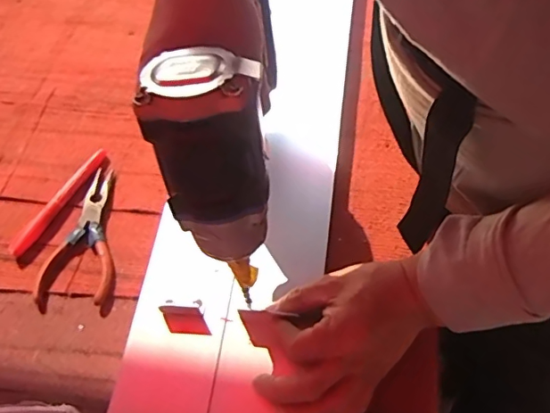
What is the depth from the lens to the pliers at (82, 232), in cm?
48.7
